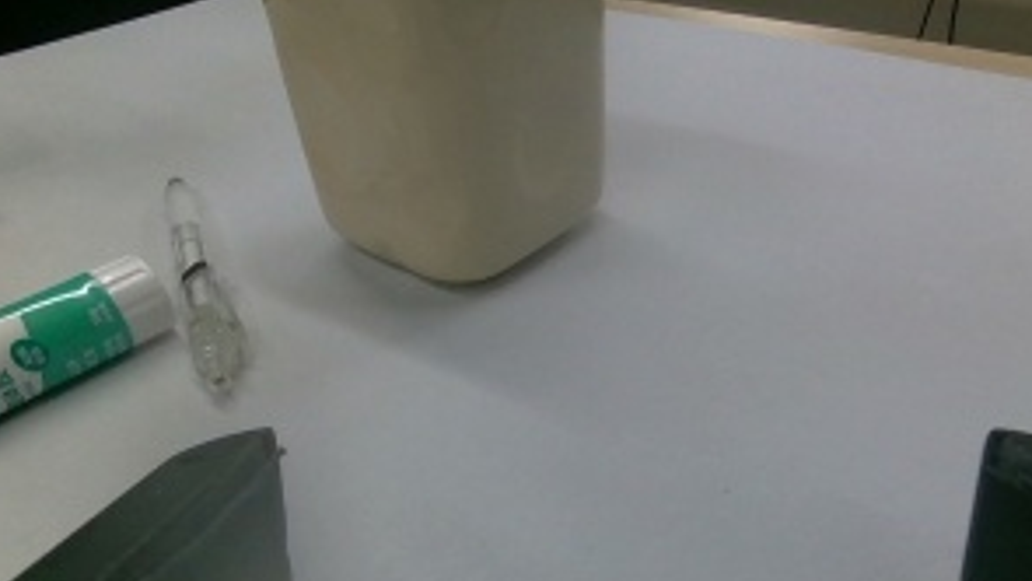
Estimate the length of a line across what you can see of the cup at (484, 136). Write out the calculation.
Physical span ≈ 9.4 cm
Endpoints: (302, 136), (603, 136)
Span in pixels = 603 - 302 = 301 px
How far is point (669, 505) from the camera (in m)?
0.174
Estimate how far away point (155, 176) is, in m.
0.325
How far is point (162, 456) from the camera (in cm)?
19.5
